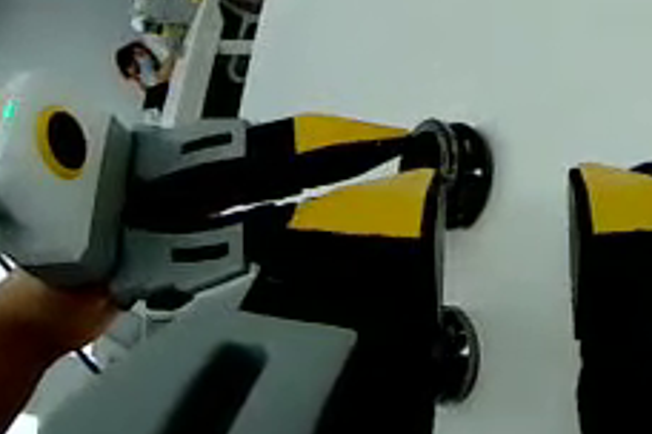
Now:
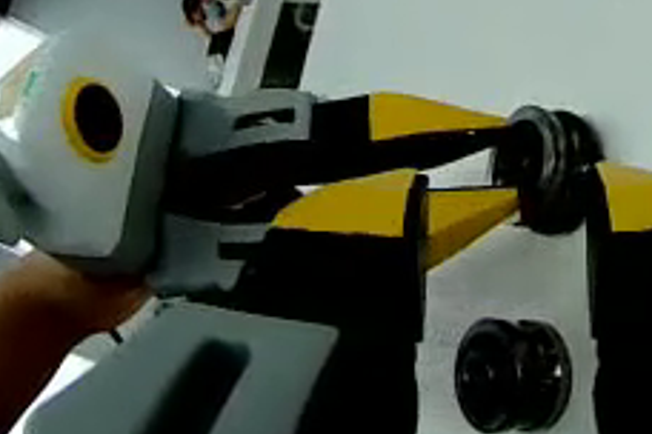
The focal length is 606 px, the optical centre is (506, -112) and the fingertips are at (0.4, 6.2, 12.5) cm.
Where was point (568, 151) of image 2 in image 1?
[461, 156]
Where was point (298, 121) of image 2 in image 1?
[235, 142]
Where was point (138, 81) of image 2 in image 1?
[97, 113]
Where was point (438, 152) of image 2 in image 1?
[357, 158]
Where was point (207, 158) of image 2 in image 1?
[159, 180]
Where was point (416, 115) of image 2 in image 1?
[332, 131]
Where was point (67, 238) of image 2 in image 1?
[41, 247]
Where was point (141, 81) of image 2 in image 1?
[100, 114]
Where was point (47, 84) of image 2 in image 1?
[23, 110]
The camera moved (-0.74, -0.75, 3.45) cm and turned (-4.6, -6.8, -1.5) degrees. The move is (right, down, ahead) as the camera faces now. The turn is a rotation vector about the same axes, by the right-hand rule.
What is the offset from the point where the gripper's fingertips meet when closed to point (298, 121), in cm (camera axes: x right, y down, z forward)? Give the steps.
In image 1: (235, 142)
Lens distortion: too large to triangulate
Depth ≈ 19.7 cm
Right of the camera ≈ -7.5 cm
Down from the camera ≈ 8.4 cm
Offset = (right, down, depth) − fingertips = (-7.5, 8.4, 19.7) − (0.4, 6.2, 12.5) = (-7.9, 2.2, 7.2) cm
Would closing now pinch that exact spot? no
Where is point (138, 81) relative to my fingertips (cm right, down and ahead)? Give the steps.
In image 1: (97, 113)
Lens distortion: too large to triangulate
Depth ≈ 18.0 cm
Right of the camera ≈ -13.2 cm
Down from the camera ≈ 6.9 cm
Offset = (right, down, depth) − fingertips = (-13.2, 6.9, 18.0) − (0.4, 6.2, 12.5) = (-13.6, 0.7, 5.5) cm
Would closing now pinch that exact spot? no
